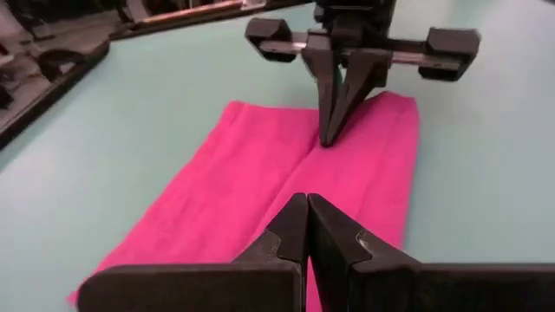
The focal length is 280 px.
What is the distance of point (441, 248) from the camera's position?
0.19 metres

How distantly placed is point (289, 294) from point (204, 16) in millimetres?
638

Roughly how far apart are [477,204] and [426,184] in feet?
0.12

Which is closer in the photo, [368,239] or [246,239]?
[368,239]

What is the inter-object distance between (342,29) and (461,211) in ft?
0.57

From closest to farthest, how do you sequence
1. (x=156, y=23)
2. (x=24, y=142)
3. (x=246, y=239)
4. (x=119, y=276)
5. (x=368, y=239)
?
(x=119, y=276)
(x=368, y=239)
(x=246, y=239)
(x=24, y=142)
(x=156, y=23)

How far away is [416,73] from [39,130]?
20.04 inches

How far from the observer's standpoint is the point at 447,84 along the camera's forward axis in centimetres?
31.1

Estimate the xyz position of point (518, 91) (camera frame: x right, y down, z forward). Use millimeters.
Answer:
(239, -68, 279)

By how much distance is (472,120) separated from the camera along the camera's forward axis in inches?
10.55

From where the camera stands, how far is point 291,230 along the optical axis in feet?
0.24

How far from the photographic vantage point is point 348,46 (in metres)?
0.24

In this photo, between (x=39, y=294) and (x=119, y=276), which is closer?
(x=119, y=276)

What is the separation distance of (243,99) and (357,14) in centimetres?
17.1

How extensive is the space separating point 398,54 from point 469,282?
0.23m

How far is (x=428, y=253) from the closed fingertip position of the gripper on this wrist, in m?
0.13

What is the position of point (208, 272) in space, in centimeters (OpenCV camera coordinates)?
(-0.9, 1.4, 3.5)

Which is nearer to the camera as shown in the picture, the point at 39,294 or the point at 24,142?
the point at 39,294

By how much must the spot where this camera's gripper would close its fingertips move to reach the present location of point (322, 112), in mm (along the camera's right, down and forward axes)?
(27, -60, 139)

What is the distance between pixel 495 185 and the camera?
0.721ft

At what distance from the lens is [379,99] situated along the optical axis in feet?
0.94

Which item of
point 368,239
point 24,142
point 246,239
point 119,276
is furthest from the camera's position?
point 24,142

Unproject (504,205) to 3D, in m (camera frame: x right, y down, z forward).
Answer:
(0.167, 0.035, 0.207)

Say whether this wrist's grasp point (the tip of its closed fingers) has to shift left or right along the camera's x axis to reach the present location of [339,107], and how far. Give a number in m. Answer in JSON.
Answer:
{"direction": "right", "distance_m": 0.041}

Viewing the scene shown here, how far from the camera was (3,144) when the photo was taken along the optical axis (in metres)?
0.38

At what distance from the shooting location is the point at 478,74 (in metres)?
0.31

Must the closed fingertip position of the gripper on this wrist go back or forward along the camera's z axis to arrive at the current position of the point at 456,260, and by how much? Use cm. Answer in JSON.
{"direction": "forward", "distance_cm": 7.4}
